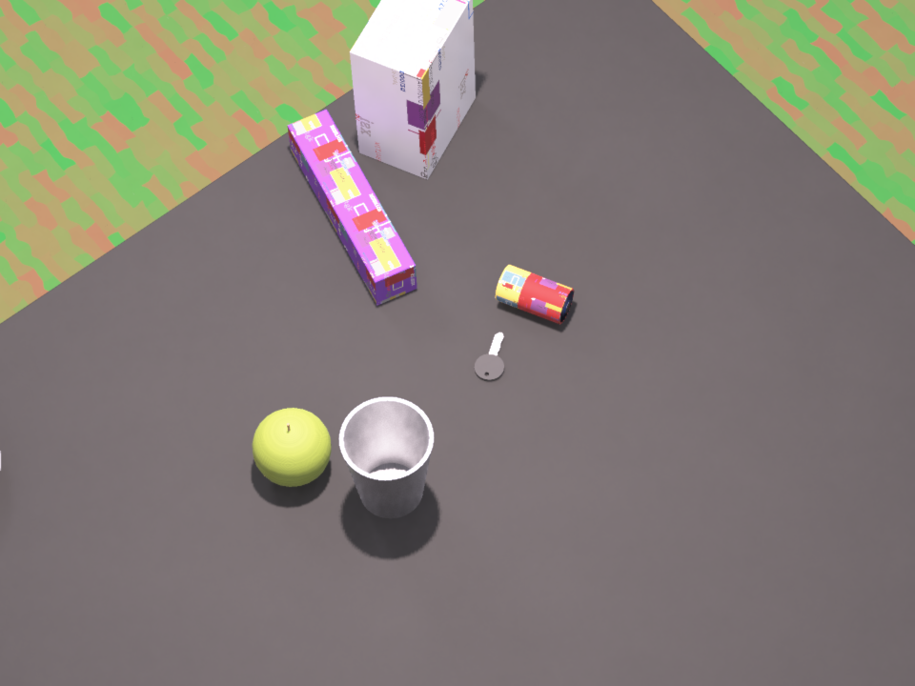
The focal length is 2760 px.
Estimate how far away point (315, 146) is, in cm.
245.6
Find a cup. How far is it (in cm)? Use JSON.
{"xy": [388, 454], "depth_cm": 232.4}
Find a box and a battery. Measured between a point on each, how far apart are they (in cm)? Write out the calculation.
Box: pixel (352, 207), depth ≈ 242.2 cm
Battery: pixel (534, 294), depth ≈ 238.3 cm
Difference in the image plane ≈ 17.7 cm
Depth difference = 242.2 − 238.3 = 3.9 cm
Distance = √(difference in the image plane² + depth difference²) = √(17.7² + 3.9²) = 18.1 cm
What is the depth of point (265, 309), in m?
2.418
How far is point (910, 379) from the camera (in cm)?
236.8
